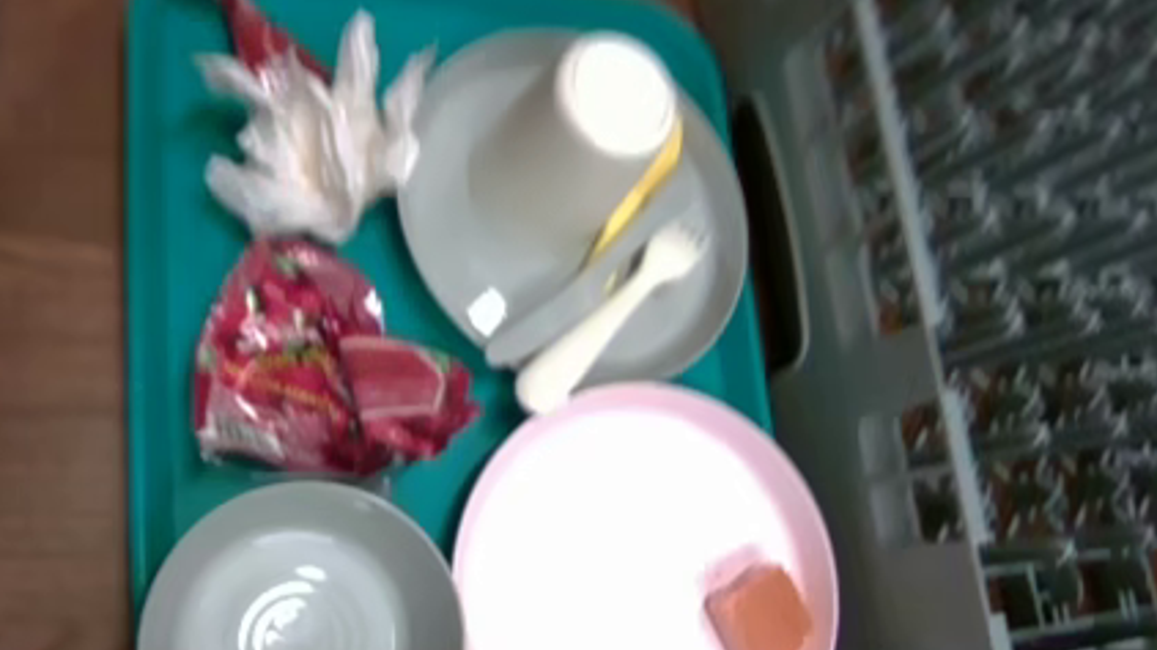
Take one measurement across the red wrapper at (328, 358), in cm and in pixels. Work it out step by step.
True span ≈ 11.2 cm
Edge pixels: (197, 348), (468, 370)
Span in pixels = √((468 - 197)² + (370 - 348)²) = 272 px
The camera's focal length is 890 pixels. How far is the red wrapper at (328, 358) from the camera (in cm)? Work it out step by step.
Distance from the camera = focal length · true span / span in pixels = 890 · 11.2 / 272 = 36.6 cm
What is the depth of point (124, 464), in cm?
36.3
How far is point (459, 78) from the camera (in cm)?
43.2
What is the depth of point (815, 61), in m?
0.43
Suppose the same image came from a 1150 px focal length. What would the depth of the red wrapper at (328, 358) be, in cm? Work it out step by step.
Distance from the camera = focal length · true span / span in pixels = 1150 · 11.2 / 272 = 47.4 cm
